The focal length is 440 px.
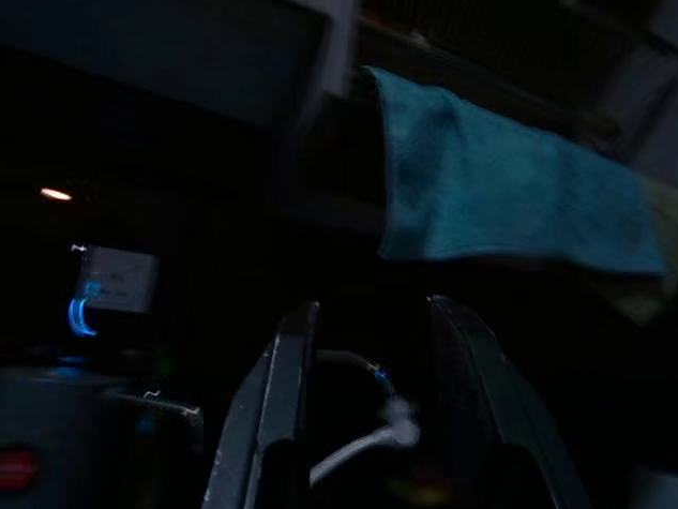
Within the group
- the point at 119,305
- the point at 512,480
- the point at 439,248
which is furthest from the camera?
the point at 119,305

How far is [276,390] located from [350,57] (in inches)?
14.57

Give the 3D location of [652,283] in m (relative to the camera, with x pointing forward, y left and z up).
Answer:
(0.452, -0.329, -0.030)

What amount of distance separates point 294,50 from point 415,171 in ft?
0.66

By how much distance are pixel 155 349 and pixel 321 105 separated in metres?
0.38

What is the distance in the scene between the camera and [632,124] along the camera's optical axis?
0.68 metres

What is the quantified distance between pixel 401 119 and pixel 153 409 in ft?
1.35

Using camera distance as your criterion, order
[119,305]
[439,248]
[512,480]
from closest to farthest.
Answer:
[512,480] < [439,248] < [119,305]

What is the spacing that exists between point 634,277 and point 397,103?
12.05 inches

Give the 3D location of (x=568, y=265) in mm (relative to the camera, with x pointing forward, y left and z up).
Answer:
(409, -218, -10)

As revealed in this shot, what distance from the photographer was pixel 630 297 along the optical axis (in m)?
0.45

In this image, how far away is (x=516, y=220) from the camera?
1.221 feet

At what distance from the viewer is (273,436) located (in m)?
0.07

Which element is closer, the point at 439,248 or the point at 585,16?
the point at 439,248

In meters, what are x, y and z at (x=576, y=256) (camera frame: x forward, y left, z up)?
(0.396, -0.218, -0.002)

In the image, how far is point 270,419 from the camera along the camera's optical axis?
0.07 m

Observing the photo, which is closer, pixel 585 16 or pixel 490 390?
pixel 490 390

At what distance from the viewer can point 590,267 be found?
408 mm

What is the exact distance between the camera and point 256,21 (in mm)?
424

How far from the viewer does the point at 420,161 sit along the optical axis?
0.37 meters

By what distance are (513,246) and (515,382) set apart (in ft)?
1.03

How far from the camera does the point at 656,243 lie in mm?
447

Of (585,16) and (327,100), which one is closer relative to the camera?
(327,100)
